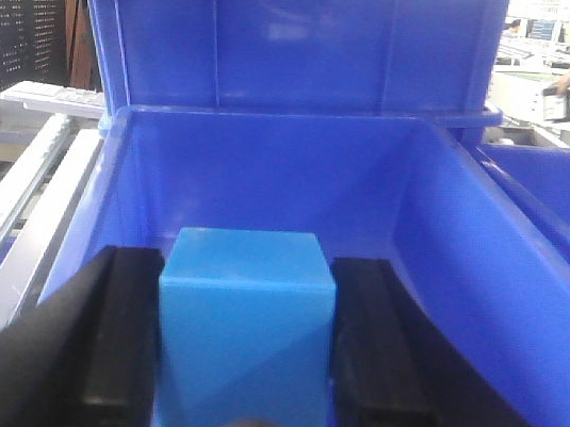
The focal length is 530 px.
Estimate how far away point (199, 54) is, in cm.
56.7
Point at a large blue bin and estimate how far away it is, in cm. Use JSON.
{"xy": [277, 171], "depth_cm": 60.6}
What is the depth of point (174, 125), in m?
0.576
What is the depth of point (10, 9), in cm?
221.5
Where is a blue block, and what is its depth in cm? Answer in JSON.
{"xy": [246, 337], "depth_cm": 10.7}
